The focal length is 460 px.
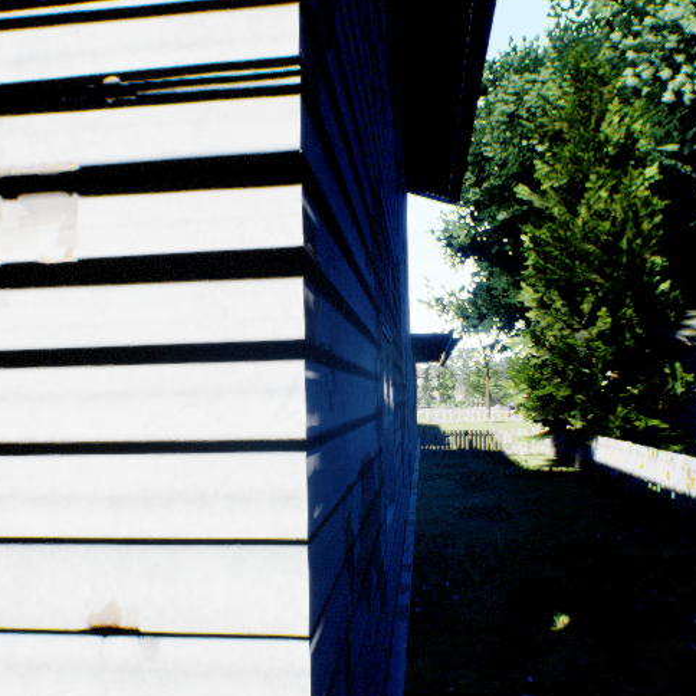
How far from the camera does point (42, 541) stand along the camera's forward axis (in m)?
1.20

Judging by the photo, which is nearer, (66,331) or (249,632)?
(249,632)

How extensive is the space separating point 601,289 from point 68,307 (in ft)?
54.9

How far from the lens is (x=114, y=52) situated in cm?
131

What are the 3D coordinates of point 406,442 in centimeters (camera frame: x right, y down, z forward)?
(95, 151, 712)

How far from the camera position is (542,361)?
17992mm

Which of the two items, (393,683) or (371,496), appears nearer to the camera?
(371,496)

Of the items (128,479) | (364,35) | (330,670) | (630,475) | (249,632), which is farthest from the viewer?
(630,475)

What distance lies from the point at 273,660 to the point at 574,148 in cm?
1930

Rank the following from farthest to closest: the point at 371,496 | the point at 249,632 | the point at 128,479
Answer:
1. the point at 371,496
2. the point at 128,479
3. the point at 249,632

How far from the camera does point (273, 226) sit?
1188 mm

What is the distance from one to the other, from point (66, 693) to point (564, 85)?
37.0 meters

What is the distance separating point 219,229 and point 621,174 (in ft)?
62.9

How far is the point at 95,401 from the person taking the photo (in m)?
1.21

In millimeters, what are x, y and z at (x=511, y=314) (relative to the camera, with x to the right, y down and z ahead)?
(18386, -3582, 50504)

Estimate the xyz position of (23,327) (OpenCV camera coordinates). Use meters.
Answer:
(-0.83, -0.05, 1.27)

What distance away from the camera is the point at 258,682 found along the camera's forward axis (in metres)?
1.07

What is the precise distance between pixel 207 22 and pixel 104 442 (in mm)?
1100

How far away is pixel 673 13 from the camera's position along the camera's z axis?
1127 centimetres

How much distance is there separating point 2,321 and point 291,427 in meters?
0.82

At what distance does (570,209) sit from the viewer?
57.9 ft

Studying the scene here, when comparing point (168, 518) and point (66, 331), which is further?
point (66, 331)

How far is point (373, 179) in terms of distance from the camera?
3050 mm
